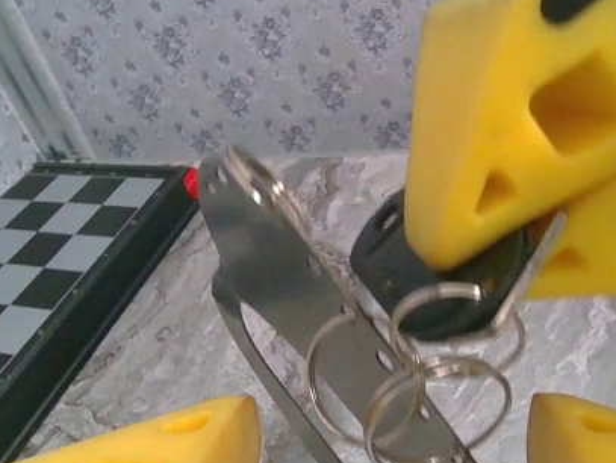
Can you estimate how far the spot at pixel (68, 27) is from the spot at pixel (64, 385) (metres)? 0.426 m
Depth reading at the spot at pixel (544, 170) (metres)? 0.069 m
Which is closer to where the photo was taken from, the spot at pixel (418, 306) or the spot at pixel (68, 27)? The spot at pixel (418, 306)
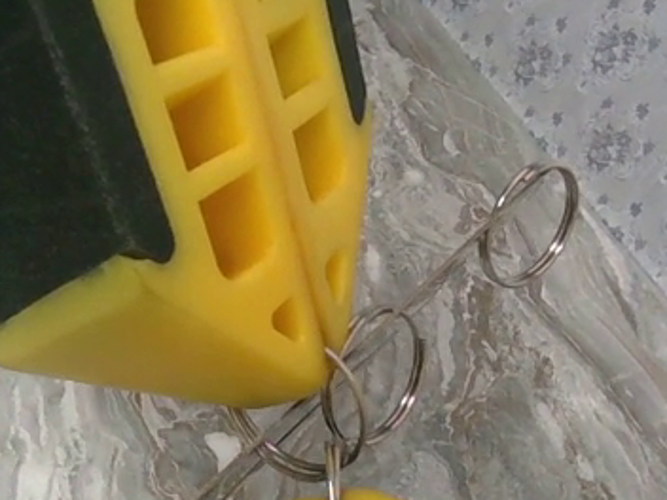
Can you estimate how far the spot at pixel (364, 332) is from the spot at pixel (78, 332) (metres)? 0.389 m
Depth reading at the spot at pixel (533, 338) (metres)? 0.525 m
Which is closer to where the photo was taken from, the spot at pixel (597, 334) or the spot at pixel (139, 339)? The spot at pixel (139, 339)
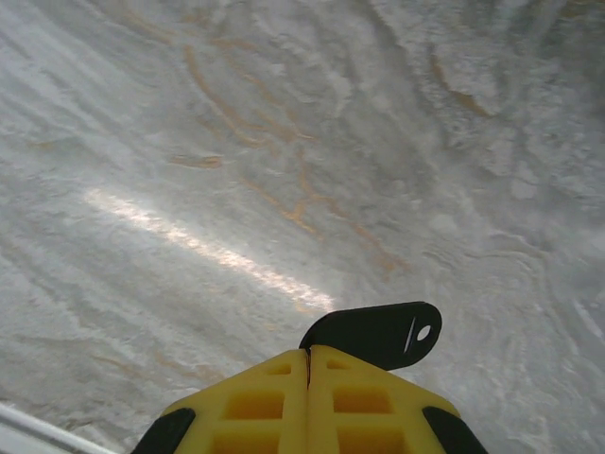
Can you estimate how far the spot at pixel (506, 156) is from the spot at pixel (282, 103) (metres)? 0.101 m
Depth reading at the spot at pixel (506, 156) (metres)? 0.160 m
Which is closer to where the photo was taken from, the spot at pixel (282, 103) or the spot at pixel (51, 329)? The spot at pixel (282, 103)
